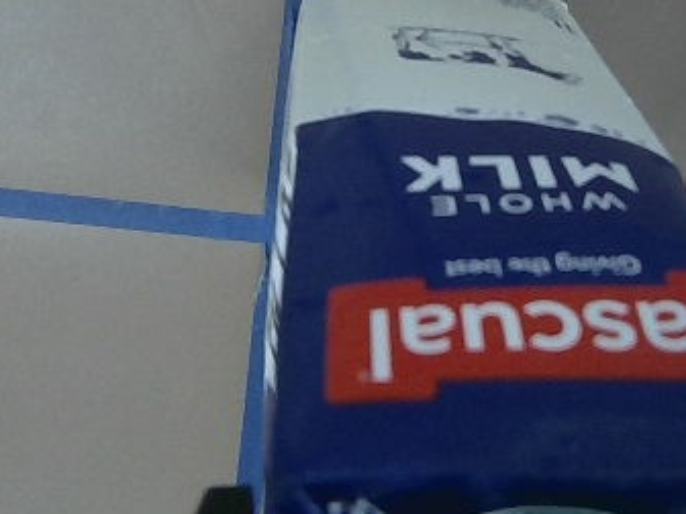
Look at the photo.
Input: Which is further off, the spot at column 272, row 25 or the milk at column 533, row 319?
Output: That's the spot at column 272, row 25.
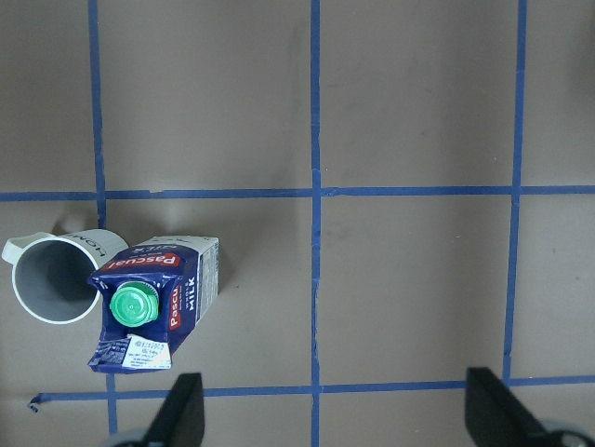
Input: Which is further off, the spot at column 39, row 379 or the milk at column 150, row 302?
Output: That's the spot at column 39, row 379.
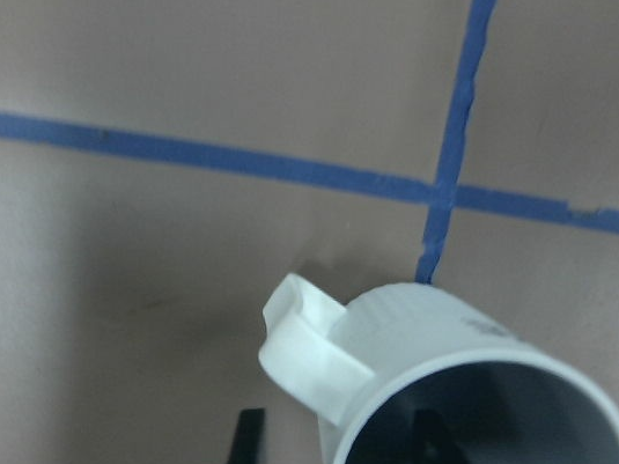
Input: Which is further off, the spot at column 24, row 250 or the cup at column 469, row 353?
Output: That's the spot at column 24, row 250.
